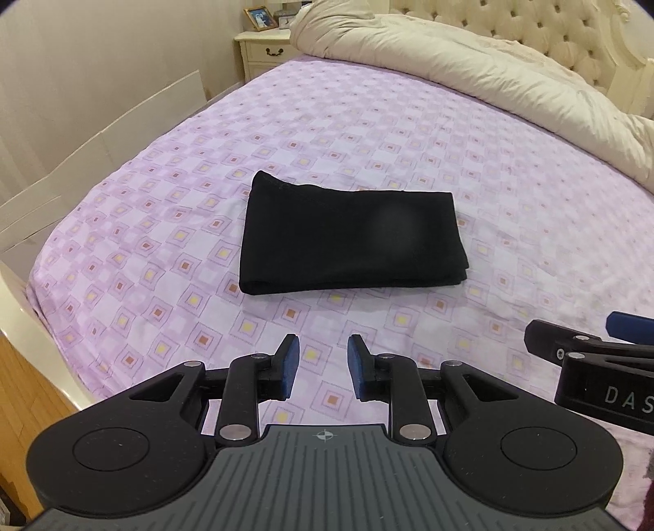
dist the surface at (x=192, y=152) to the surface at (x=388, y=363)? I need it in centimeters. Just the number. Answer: 61.0
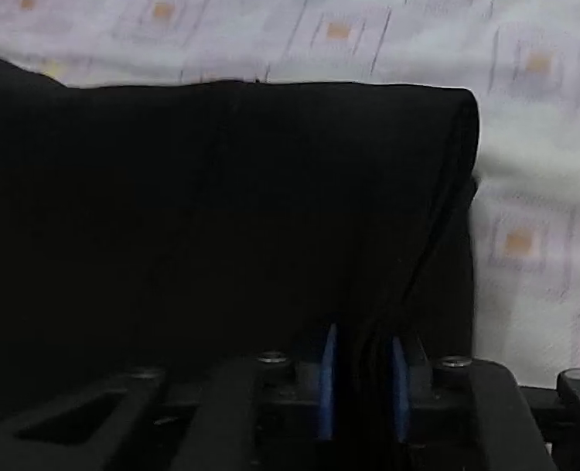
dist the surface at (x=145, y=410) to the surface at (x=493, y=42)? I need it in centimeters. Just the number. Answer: 20.2
